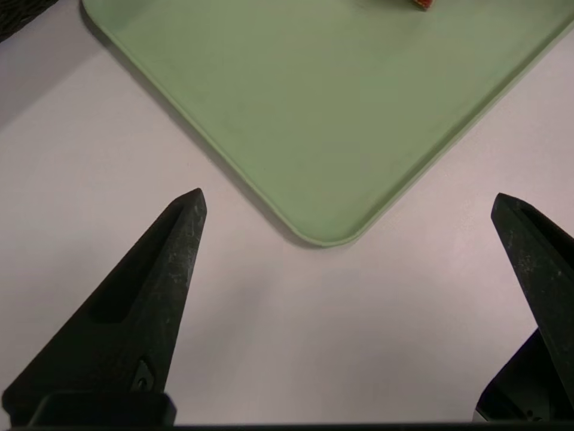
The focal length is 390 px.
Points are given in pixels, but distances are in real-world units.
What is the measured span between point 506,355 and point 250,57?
28.6 centimetres

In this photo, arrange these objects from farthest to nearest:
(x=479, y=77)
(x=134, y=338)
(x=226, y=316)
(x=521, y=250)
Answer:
(x=479, y=77) > (x=226, y=316) > (x=521, y=250) > (x=134, y=338)

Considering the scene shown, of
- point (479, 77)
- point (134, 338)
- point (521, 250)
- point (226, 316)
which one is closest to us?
point (134, 338)

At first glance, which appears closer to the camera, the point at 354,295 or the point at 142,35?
the point at 354,295

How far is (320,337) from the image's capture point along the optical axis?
0.866 feet

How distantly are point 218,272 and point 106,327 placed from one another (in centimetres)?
19.7

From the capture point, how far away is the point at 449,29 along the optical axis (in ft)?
0.958

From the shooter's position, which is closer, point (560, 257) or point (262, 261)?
point (560, 257)

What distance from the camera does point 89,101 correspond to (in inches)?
11.29

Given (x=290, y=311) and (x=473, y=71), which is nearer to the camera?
(x=290, y=311)

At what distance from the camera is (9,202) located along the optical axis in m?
0.277

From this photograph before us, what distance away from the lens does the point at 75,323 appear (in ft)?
0.249

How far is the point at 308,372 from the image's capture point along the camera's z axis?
0.857 ft

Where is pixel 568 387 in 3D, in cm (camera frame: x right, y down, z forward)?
(6.4, 3.9, 8.2)

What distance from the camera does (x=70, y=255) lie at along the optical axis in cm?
27.2

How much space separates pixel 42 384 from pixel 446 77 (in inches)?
12.02

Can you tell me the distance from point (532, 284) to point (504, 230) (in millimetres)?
20

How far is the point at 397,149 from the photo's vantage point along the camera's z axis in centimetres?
27.9

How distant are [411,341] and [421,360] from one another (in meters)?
0.015

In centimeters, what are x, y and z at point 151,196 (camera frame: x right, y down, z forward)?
(-9.3, -1.3, 27.8)

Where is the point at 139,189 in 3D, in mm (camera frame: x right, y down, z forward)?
(-102, -18, 278)

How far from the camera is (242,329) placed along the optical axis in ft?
0.871

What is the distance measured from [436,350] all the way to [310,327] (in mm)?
90
